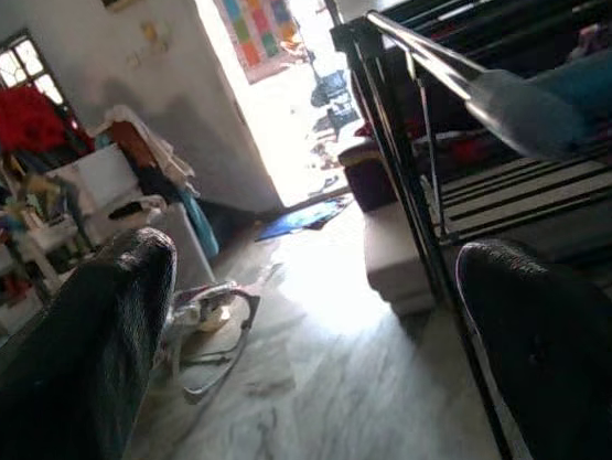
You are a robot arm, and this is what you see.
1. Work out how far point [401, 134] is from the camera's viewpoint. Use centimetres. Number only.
81.4
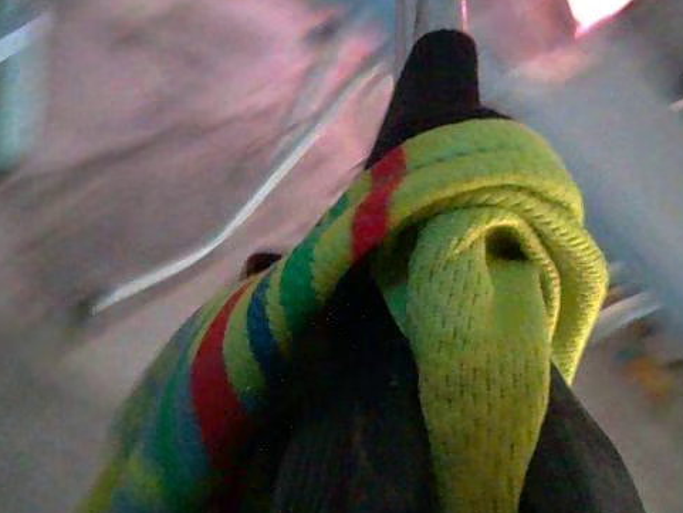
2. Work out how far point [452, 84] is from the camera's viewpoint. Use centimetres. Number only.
9.4
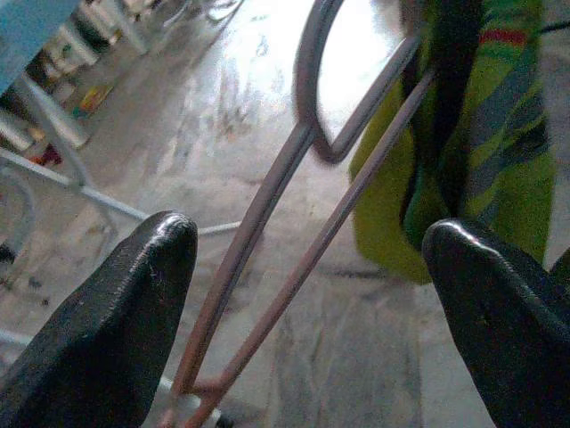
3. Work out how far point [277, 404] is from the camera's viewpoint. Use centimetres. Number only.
74.6
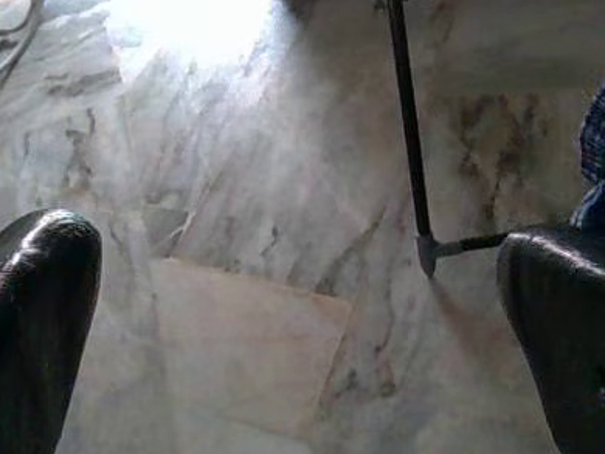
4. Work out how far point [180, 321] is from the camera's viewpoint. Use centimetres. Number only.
87.6
